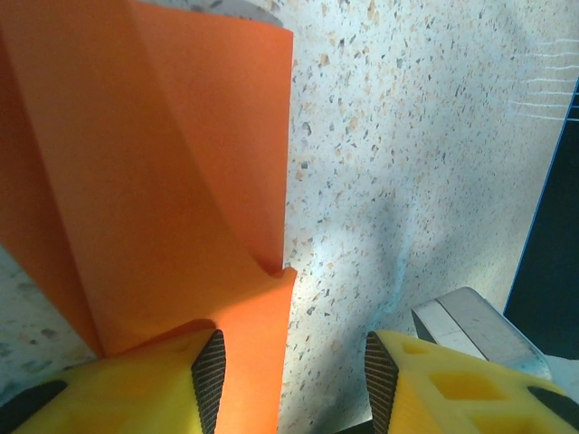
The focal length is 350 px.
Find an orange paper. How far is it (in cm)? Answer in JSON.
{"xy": [157, 106], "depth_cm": 6.7}
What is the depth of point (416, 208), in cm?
17.4
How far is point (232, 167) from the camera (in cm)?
8.3
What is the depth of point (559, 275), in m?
0.54
